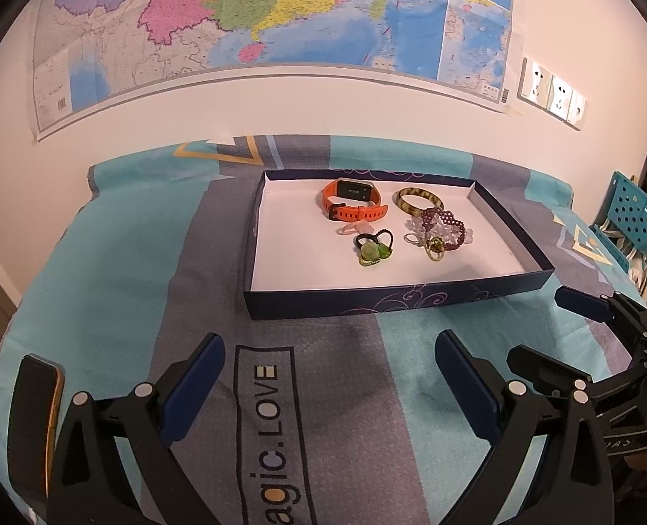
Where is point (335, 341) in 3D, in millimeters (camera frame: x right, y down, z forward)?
(8, 54, 175)

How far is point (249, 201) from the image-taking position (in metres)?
0.291

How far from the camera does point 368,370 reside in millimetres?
160

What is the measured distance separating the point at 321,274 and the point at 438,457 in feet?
0.541

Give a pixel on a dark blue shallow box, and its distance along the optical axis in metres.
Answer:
(369,303), 0.181 metres

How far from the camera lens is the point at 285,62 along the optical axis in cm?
28.1

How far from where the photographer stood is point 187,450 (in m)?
0.108

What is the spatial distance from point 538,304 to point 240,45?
0.481 meters

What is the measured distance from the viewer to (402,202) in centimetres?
29.4

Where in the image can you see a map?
(242, 32)

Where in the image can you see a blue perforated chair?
(634, 215)

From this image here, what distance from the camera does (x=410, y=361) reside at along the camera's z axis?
16.5 cm

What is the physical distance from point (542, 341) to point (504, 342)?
0.050 meters

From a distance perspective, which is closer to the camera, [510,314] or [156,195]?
[510,314]

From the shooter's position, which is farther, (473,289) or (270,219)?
(270,219)

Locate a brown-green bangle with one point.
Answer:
(419, 200)

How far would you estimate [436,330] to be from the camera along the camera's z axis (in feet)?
0.601

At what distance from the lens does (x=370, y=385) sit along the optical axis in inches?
6.02

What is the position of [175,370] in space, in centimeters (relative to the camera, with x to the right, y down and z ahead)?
(-5.2, 3.8, 7.6)

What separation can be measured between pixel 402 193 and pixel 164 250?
286mm

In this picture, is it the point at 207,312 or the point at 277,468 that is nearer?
the point at 277,468

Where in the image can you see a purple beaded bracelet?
(442, 230)

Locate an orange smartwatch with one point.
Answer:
(352, 200)
